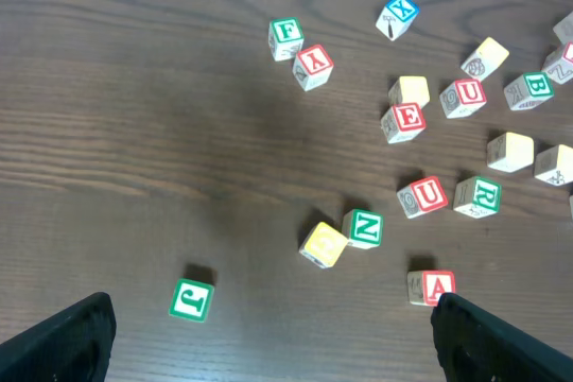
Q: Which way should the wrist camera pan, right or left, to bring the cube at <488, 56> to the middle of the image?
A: Right.
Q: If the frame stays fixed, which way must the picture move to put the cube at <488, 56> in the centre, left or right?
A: Left.
